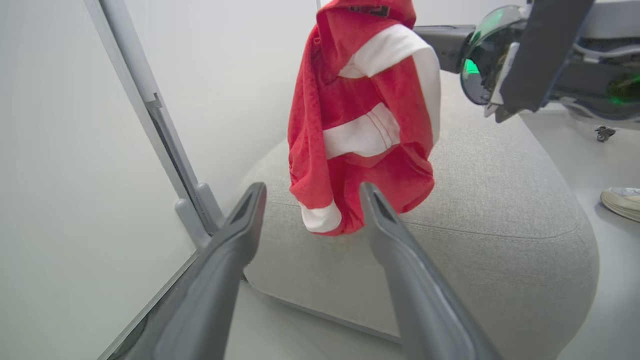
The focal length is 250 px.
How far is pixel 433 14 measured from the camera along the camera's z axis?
108.4cm

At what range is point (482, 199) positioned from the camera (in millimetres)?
296

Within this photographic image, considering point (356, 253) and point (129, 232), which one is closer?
point (356, 253)

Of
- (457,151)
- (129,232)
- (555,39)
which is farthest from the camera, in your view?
(129,232)

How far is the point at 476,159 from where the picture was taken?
35.3cm

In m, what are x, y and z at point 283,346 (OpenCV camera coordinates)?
(-0.078, 0.372, 0.508)

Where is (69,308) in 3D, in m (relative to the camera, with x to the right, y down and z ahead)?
(-0.459, 0.250, 0.413)

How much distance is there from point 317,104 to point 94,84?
0.50 meters

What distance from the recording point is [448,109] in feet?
1.71

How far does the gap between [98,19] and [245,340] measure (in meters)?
0.72

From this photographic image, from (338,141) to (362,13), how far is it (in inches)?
3.51

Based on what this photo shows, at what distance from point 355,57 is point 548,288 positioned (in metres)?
0.31

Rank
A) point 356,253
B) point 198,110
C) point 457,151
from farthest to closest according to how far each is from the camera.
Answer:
point 198,110 → point 457,151 → point 356,253

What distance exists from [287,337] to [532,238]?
49.7 centimetres

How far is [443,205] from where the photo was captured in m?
0.30

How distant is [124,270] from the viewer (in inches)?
19.81

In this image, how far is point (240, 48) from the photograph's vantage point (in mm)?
790

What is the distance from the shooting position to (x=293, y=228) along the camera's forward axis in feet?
1.22

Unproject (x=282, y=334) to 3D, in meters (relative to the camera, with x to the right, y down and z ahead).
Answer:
(-0.083, 0.361, 0.529)

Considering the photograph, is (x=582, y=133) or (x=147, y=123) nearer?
(x=147, y=123)

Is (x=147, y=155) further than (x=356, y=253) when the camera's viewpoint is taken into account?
Yes

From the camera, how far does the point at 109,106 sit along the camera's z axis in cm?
46.4

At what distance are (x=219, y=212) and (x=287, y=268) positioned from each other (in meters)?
0.42
